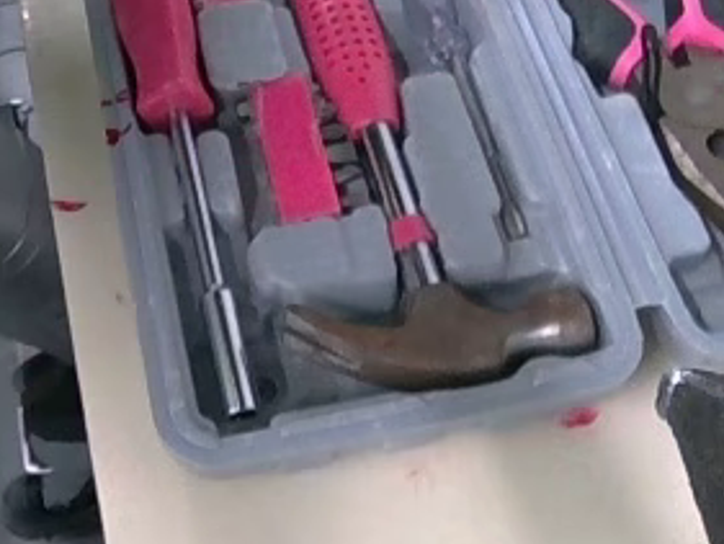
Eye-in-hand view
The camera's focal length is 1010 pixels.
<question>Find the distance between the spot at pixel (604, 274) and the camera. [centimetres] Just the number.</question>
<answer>26.0</answer>
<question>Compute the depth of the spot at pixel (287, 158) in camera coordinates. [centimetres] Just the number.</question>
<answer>27.3</answer>
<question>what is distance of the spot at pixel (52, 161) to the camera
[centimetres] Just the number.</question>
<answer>29.3</answer>
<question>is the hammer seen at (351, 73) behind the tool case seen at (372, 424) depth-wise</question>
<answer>yes</answer>
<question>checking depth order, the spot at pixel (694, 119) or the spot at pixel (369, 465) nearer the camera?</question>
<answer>spot at pixel (369, 465)</answer>
